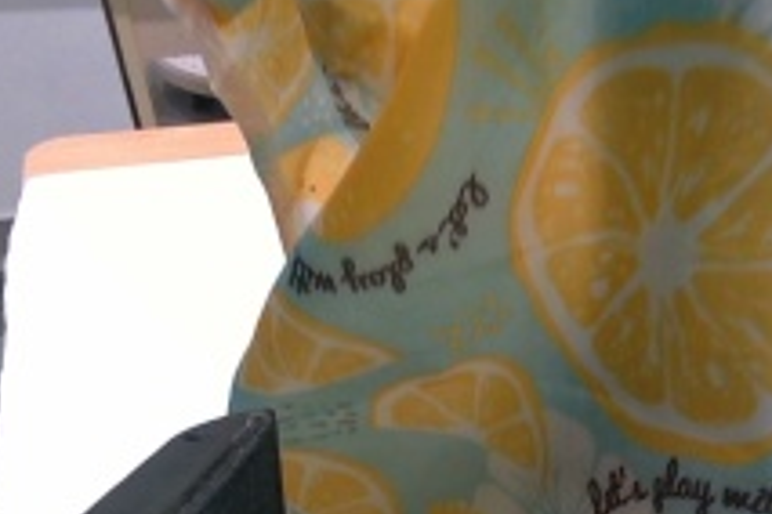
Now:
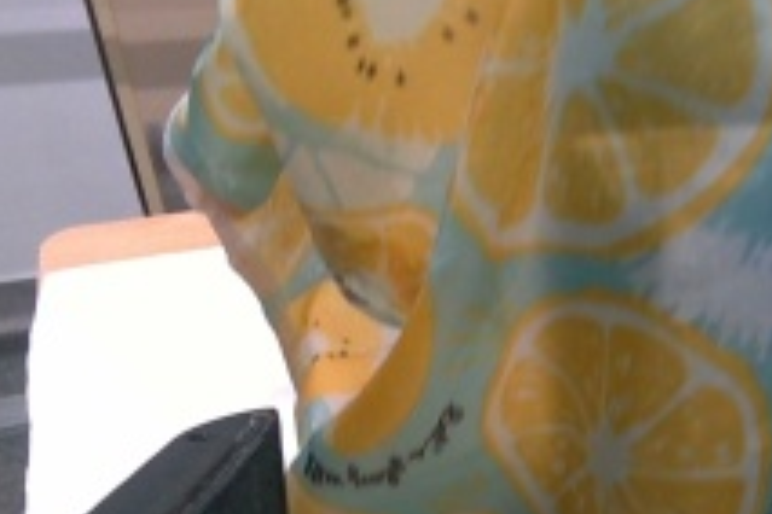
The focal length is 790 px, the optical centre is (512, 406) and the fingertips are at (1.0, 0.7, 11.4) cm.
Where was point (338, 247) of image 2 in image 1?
[336, 37]
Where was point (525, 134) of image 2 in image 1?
out of view
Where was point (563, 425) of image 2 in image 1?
[610, 230]
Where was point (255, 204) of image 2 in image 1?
[243, 2]
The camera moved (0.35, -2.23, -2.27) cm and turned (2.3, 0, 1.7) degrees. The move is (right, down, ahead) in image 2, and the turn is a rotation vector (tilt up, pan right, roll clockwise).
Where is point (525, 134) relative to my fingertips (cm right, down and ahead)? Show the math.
Match in image 1: out of view, so can't triangulate
Depth by eye: about 10.2 cm
Right of the camera = (x - centre x) * depth / focal length = (525 - 512) * 10.2 / 790 = 0.2 cm
Down from the camera = (y - centre y) * depth / focal length = (134 - 406) * 10.2 / 790 = -3.5 cm
From the fingertips = (right, down, depth) - fingertips = (0.2, -3.5, 10.2) - (1.0, 0.7, 11.4) = (-0.8, -4.2, -1.2) cm
Between the fingers? no
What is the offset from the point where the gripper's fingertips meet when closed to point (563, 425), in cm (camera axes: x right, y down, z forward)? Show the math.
Match in image 1: (610, 230)
Lens distortion: small
Without the rotation = (610, 230) rotated by (-2.3, 0, -1.7) degrees = (604, 260)
Disparity in y = 260 - 425 = -165 px
Pixels from centre = 260 - 406 = -146 px
Depth = (focal length * move down - pixels from centre * move ahead) / disparity = (790 * (-2.23) - (-146) * (-2.27)) / (-165) = (-1761.7 - 331.42) / (-165) = -2093.12 / (-165) = 12.7 cm
Right of the camera = (x - centre x) * depth / focal length = (563 - 512) * 12.7 / 790 = 0.8 cm
Down from the camera = (y - centre y) * depth / focal length = (425 - 406) * 12.7 / 790 = 0.3 cm
From the fingertips = (right, down, depth) - fingertips = (0.8, 0.3, 12.7) - (1.0, 0.7, 11.4) = (-0.2, -0.4, 1.3) cm
Between the fingers? maybe
